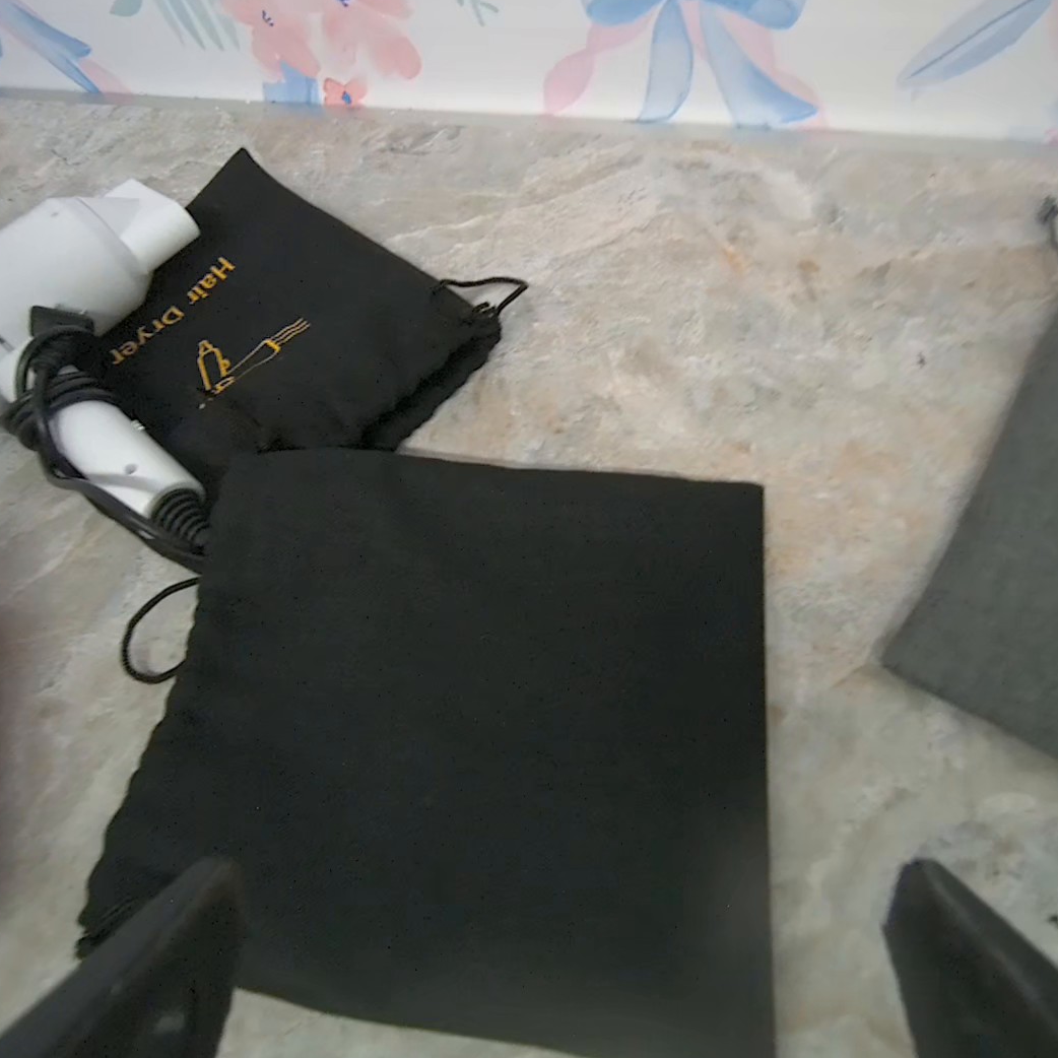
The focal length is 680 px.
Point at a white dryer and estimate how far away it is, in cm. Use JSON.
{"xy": [12, 300], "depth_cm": 37.5}
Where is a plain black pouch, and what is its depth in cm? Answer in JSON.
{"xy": [475, 700], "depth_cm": 29.0}
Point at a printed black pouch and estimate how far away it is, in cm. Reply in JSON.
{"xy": [330, 339], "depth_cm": 40.5}
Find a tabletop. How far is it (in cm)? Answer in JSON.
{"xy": [803, 339], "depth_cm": 39.4}
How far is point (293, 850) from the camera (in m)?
0.266
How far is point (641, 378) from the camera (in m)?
0.390
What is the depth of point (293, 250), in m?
0.443
